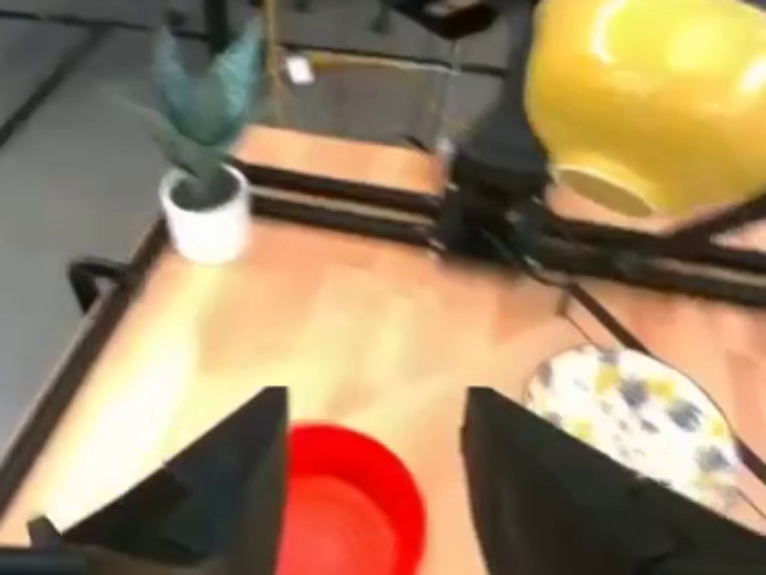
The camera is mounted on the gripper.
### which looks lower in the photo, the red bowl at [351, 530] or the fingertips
the red bowl at [351, 530]

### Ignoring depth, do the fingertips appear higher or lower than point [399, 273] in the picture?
lower

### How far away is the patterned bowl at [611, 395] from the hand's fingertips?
~38.3 centimeters

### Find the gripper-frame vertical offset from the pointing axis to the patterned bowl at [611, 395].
15.2 centimeters down

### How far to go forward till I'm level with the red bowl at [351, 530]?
~23.3 centimeters

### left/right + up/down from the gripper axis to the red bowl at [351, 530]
2.0 centimeters right, 20.9 centimeters down

